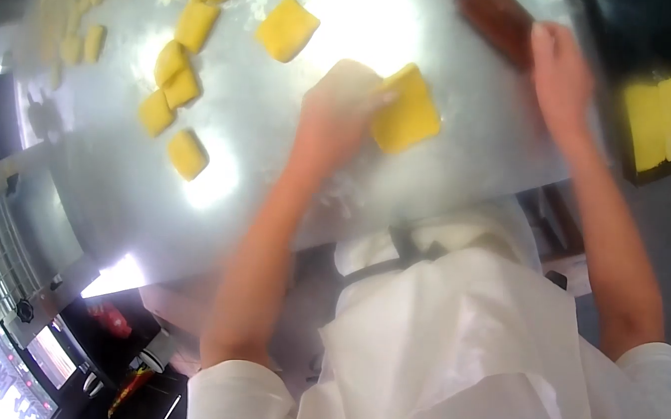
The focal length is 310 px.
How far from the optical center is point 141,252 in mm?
946

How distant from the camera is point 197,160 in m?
0.469

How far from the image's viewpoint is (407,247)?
0.366 m

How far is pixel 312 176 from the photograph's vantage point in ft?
0.991

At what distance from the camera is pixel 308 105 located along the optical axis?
0.293m
